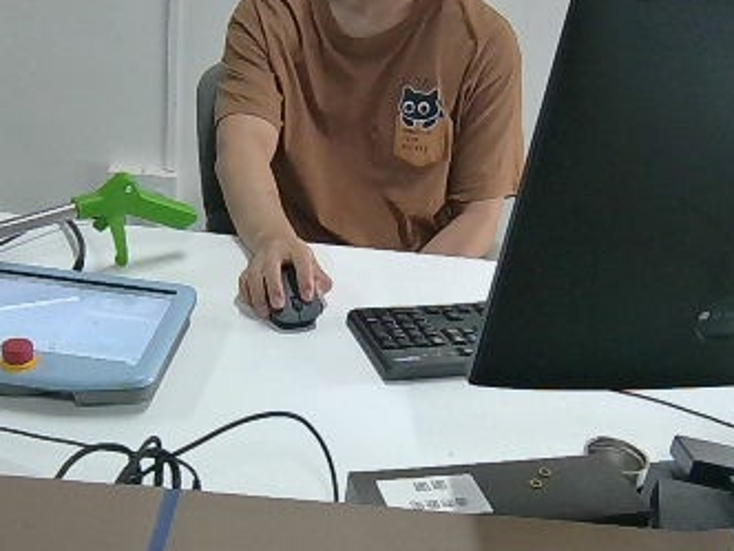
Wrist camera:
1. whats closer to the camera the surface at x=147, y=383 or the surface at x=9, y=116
the surface at x=147, y=383
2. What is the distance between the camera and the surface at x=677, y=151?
0.716 m
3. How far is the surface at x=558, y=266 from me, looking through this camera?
0.747 m
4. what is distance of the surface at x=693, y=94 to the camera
0.696 m
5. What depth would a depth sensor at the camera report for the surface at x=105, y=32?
2.444 m
